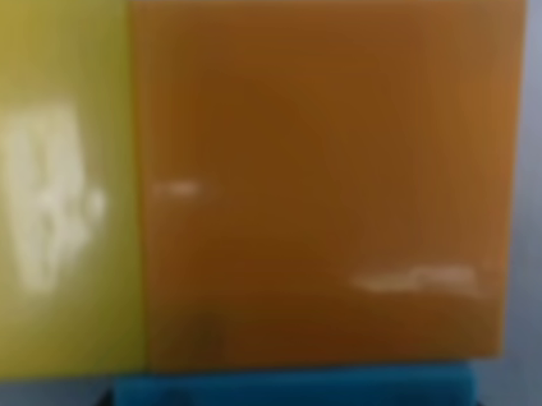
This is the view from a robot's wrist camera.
[request] Please tell me the depth of the point at (100, 208) as seen from the camera. Reply in plain English.
[reply] Looks like 3.9 in.
[request] What's the distance from my viewpoint to the point at (217, 13)? Reply in plain English.
[reply] I'd estimate 3.7 in.
[request] Judge whether the point at (108, 253) lies more than 7 in away from the camera.
[reply] No
